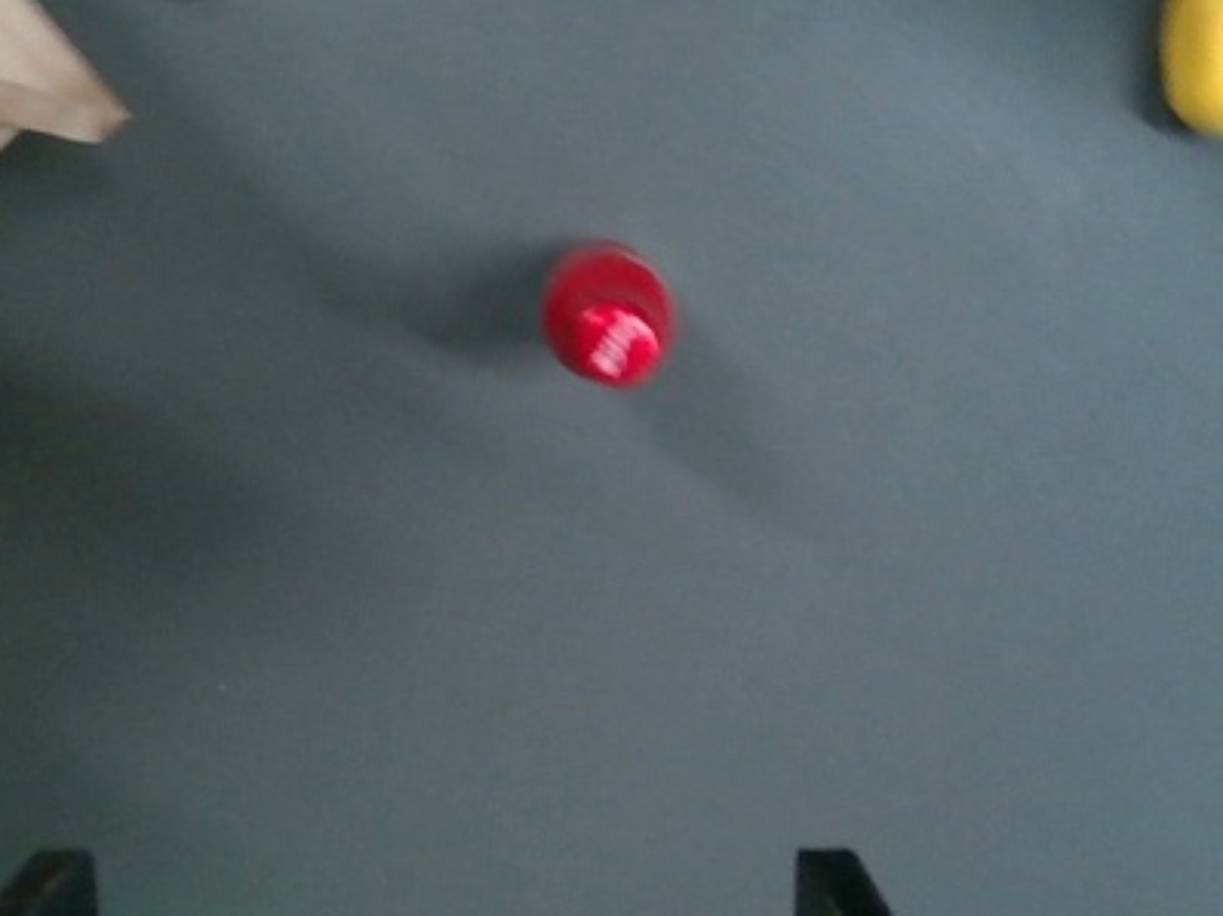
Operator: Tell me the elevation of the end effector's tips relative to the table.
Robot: 0.446 metres
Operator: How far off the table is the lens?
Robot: 0.584 metres
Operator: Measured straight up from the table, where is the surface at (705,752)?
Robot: 0.000 metres
